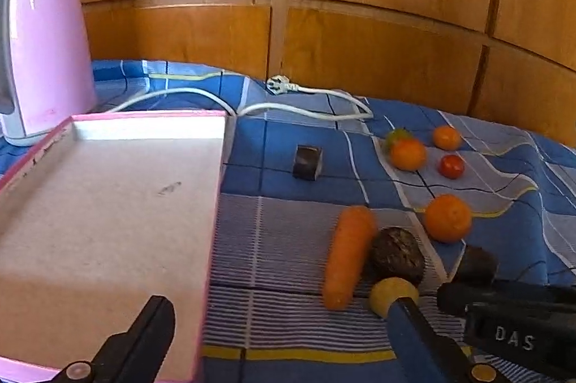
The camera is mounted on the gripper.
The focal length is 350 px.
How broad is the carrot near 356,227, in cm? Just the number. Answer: 2.3
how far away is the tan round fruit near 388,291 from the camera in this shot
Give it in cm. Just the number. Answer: 18.5
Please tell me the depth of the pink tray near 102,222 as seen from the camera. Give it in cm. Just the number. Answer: 23.2
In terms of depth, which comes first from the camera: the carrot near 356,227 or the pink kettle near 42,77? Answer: carrot
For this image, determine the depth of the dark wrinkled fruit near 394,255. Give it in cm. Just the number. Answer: 20.2
